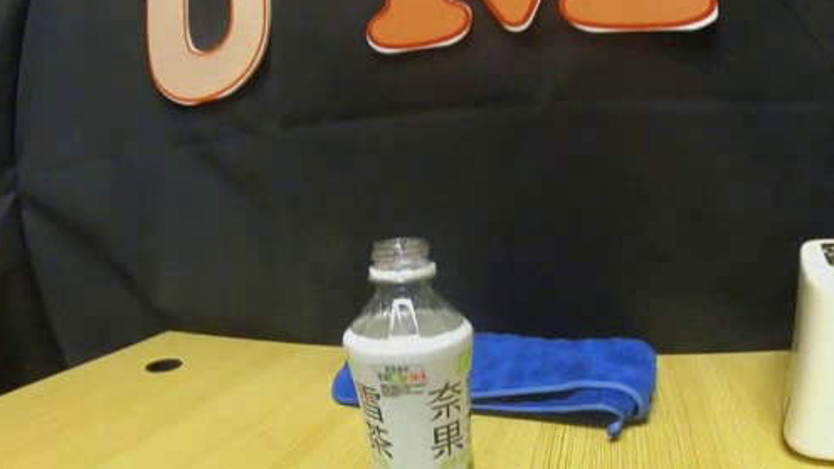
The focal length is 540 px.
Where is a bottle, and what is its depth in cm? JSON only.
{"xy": [409, 338], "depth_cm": 21.1}
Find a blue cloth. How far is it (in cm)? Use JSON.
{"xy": [535, 372], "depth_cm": 45.7}
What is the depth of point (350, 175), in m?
0.580
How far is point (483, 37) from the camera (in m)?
0.488
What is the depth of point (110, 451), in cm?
37.5
